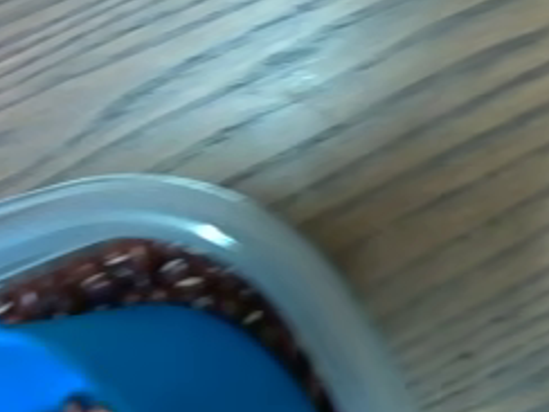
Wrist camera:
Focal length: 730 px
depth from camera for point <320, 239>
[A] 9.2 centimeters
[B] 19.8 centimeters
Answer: B
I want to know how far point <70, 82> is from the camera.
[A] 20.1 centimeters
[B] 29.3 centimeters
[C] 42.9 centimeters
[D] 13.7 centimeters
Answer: A
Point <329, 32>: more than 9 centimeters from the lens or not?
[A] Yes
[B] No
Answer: A
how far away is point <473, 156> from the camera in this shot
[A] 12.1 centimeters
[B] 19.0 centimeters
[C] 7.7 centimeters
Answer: B
